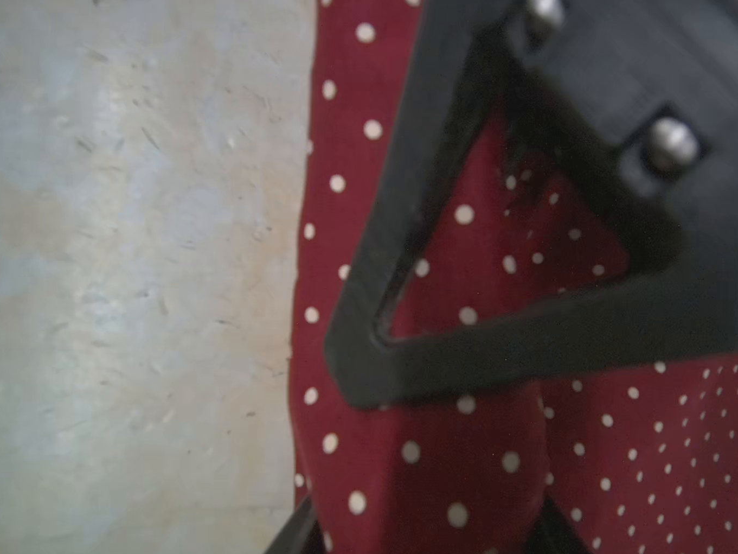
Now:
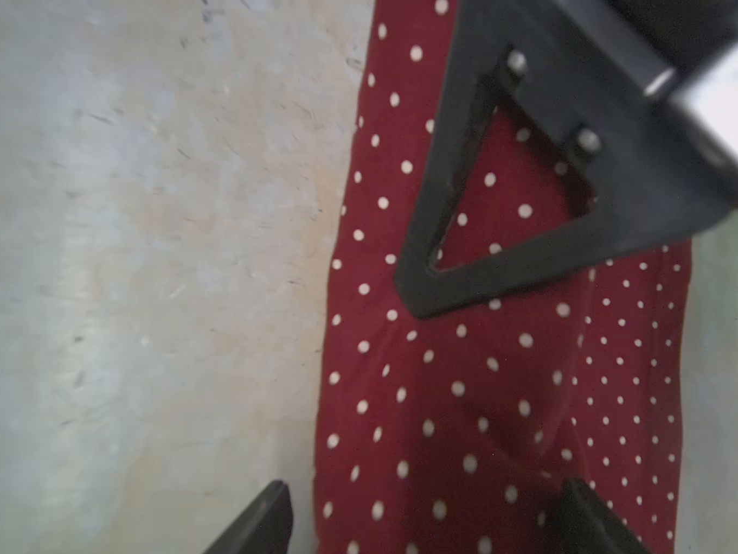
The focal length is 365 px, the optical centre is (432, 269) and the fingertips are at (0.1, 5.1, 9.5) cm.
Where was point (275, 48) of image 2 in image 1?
[223, 14]
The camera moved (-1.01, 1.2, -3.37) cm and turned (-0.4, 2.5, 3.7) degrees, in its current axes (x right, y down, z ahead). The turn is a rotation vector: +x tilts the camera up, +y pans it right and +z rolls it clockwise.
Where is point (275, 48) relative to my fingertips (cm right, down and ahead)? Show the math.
Match in image 1: (223, 14)
Lens distortion: small
With the camera's turn undone = (223, 14) rotated by (0.4, -2.5, -3.7) degrees = (183, 18)
Disparity in x = 183 − 275 = -92 px
Pixels from centre = 183 − 432 = -249 px
Depth = (focal length × move right − pixels from centre × move ahead) / disparity = (365 × (-1.01) − (-249) × (-3.37)) / (-92) = (-368.65 − 839.13) / (-92) = -1207.78 / (-92) = 13.1 cm
Right of the camera ≈ -5.7 cm
Down from the camera ≈ -7.4 cm
From the fingertips = (right, down, depth) − fingertips = (-5.7, -7.4, 13.1) − (0.1, 5.1, 9.5) = (-5.8, -12.5, 3.6) cm
Is that point where the fingertips would close? no
